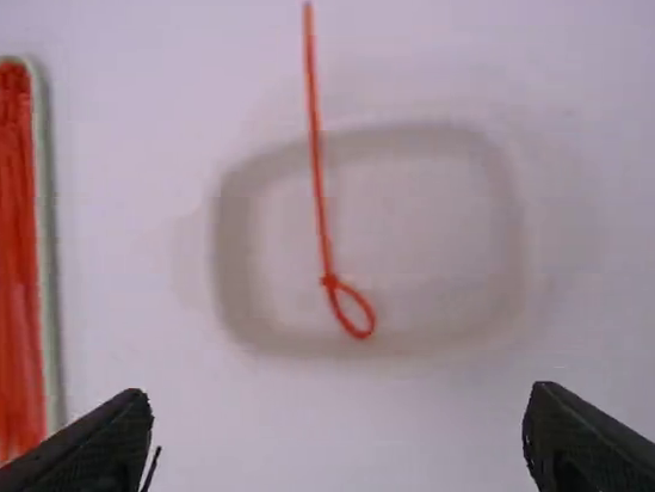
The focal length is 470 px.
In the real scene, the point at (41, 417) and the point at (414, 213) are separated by 32cm, point to point.
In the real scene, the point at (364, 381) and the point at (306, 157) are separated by 15cm, point to point.
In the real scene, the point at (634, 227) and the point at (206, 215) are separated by 25cm, point to point.
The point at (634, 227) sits 26cm from the camera.
